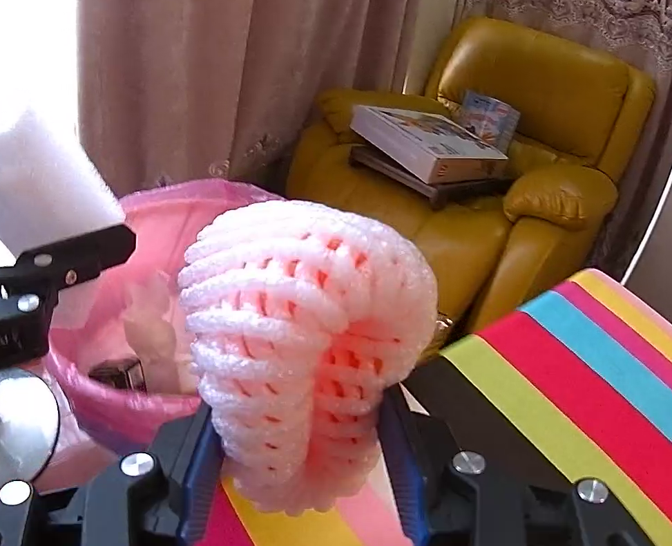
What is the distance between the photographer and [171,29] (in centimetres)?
83.7

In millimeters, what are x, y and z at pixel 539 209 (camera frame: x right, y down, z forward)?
(456, -143, 870)

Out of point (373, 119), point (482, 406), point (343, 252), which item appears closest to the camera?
point (343, 252)

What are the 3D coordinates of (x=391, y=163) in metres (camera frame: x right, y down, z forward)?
(0.143, -0.275, 1.041)

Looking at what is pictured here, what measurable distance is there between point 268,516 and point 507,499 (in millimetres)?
160

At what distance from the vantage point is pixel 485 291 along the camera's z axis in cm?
94.7

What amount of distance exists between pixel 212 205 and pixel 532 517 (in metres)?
0.36

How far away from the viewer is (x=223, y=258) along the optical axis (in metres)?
0.10

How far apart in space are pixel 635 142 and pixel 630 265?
488 mm

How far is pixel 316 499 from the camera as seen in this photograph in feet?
0.37

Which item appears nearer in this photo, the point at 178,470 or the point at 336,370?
the point at 178,470

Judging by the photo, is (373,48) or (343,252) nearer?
(343,252)

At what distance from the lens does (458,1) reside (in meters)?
1.52

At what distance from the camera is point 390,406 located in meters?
0.10

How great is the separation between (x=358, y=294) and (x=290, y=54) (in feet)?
4.27

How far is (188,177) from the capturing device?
1104mm

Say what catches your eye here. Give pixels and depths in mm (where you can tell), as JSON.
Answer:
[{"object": "striped tabletop", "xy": [617, 447], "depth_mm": 237}, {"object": "pink foam fruit net", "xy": [306, 351]}]

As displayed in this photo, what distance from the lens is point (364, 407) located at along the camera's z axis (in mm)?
104
